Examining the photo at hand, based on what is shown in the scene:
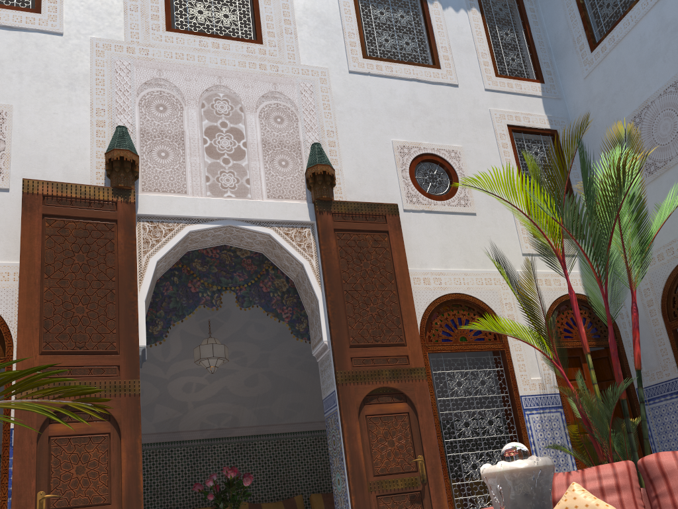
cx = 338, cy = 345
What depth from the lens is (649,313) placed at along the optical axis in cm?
404

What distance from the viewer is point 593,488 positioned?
2.54 metres

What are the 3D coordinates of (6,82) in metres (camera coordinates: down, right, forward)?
(-1.54, -1.94, 3.38)

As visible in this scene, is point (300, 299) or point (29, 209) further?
point (300, 299)

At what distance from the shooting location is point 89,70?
11.7 feet

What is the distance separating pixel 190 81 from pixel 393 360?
2228mm

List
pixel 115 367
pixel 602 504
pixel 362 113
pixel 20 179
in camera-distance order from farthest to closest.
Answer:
pixel 362 113 > pixel 20 179 > pixel 115 367 > pixel 602 504

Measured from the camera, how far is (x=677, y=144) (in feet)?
12.5

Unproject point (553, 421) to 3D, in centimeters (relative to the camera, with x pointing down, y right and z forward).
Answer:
(49, 141, 380)

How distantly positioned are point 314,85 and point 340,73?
0.26 metres

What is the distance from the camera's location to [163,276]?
11.8 feet

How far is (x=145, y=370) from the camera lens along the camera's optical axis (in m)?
5.39

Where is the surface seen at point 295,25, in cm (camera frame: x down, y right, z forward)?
(-230, -31, 416)

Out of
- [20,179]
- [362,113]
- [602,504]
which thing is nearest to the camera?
[602,504]

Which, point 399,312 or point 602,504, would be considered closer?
point 602,504

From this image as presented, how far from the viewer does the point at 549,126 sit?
463 cm

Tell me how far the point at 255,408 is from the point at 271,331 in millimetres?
816

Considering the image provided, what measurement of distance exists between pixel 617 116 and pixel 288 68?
7.96 ft

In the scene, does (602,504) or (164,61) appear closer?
(602,504)

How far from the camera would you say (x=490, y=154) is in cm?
435

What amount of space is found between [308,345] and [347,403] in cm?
266

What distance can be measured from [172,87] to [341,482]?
2683 millimetres

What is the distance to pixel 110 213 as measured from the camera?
3247mm
